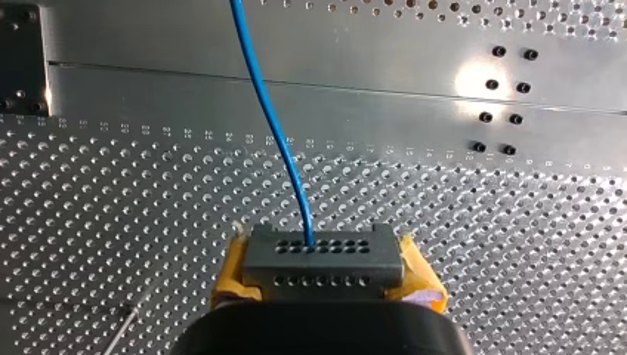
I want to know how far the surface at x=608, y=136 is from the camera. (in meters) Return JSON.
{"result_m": 0.440}
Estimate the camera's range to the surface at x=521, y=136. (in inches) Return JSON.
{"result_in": 17.3}
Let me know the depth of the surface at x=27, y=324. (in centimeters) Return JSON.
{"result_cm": 49.7}
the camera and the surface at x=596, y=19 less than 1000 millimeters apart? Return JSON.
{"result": true}
